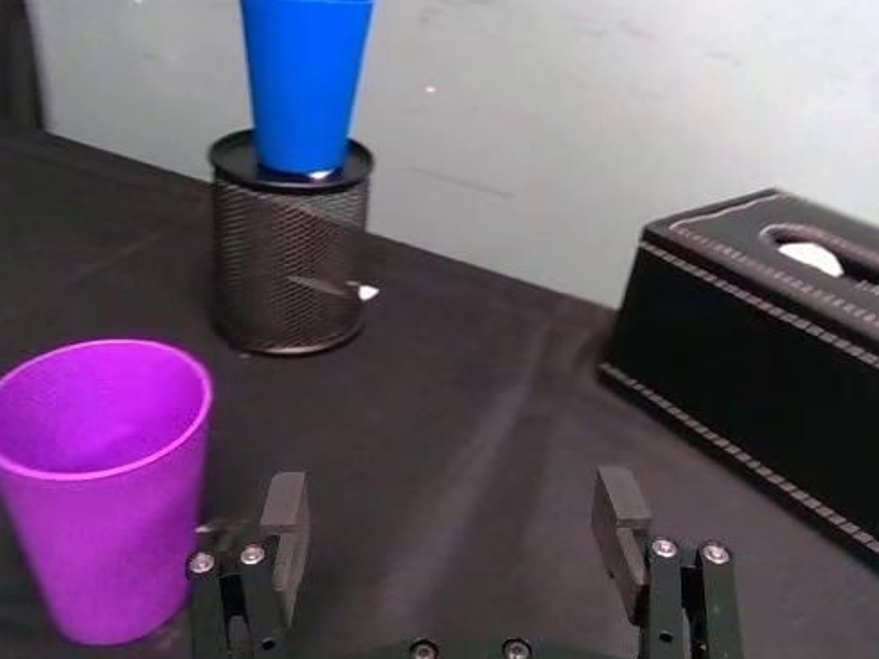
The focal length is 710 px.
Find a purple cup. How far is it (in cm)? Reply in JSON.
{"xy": [101, 482], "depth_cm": 17.5}
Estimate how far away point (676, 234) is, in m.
0.333
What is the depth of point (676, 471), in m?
0.326
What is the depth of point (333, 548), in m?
0.267
